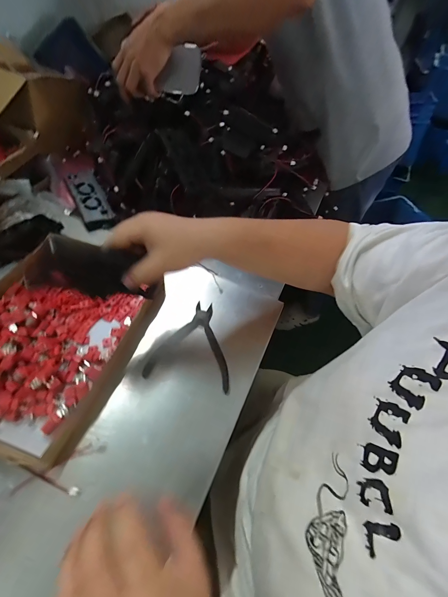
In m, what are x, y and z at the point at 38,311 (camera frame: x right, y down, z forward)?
(-0.279, 0.019, 0.415)

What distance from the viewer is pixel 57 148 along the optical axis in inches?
25.36

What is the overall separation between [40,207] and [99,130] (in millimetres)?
243

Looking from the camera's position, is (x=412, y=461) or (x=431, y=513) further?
(x=412, y=461)

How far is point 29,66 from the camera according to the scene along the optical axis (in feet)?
2.046

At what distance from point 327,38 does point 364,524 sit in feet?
2.431

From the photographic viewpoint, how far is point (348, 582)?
19.3 centimetres

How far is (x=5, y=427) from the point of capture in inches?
13.56

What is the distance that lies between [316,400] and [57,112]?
759mm

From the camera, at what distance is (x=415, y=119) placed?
153.7 cm

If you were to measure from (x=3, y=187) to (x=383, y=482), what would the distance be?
736 millimetres

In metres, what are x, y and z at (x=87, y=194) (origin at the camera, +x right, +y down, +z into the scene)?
(-0.288, -0.220, 0.583)

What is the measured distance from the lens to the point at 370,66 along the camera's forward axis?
20.77 inches

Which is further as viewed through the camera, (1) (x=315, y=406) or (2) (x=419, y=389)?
(1) (x=315, y=406)

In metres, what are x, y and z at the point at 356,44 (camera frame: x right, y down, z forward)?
(0.235, -0.451, 0.490)

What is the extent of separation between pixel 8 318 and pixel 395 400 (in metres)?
0.490

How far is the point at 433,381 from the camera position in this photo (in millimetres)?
211

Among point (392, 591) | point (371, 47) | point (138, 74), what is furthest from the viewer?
point (138, 74)

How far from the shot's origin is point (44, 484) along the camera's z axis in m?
0.316

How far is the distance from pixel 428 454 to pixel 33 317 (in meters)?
0.485

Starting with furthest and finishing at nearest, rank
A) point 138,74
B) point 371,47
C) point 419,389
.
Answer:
point 138,74 → point 371,47 → point 419,389

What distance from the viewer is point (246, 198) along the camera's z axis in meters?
0.524

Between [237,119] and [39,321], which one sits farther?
[237,119]
